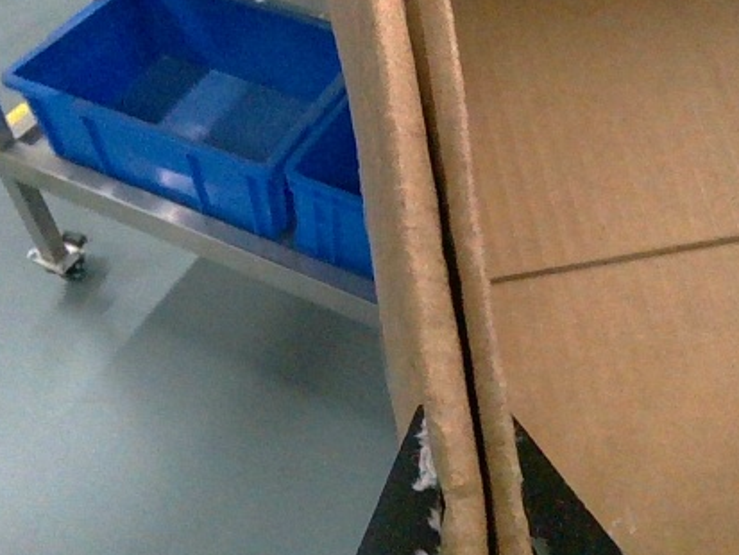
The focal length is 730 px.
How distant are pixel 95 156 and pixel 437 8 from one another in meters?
1.165

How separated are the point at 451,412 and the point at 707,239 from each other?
0.742 feet

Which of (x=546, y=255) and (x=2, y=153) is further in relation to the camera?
(x=2, y=153)

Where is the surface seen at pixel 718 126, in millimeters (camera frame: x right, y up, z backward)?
(138, 60, -280)

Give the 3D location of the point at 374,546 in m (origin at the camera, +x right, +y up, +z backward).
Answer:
(0.001, -0.025, -0.068)

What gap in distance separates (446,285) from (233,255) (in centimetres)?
103.9

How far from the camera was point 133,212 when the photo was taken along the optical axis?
113.8 centimetres

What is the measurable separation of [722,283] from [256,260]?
34.09 inches

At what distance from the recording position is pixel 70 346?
139.8 centimetres

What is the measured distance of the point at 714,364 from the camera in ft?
0.821

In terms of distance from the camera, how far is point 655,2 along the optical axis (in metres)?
0.296

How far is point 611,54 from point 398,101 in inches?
9.71

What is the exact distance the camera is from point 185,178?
42.15 inches

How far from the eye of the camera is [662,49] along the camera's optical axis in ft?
0.951

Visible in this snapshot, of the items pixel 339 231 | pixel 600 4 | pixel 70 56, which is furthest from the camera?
pixel 70 56

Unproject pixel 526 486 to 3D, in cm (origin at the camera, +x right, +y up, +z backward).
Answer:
(1.6, -2.1, -7.4)

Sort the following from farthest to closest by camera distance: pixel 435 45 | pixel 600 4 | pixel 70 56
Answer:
1. pixel 70 56
2. pixel 600 4
3. pixel 435 45

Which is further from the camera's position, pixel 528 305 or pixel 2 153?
pixel 2 153

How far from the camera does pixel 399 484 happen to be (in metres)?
0.073

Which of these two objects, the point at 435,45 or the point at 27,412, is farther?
the point at 27,412

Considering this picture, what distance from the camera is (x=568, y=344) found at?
252 millimetres

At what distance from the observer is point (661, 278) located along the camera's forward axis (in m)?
0.260

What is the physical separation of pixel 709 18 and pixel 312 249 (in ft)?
2.663
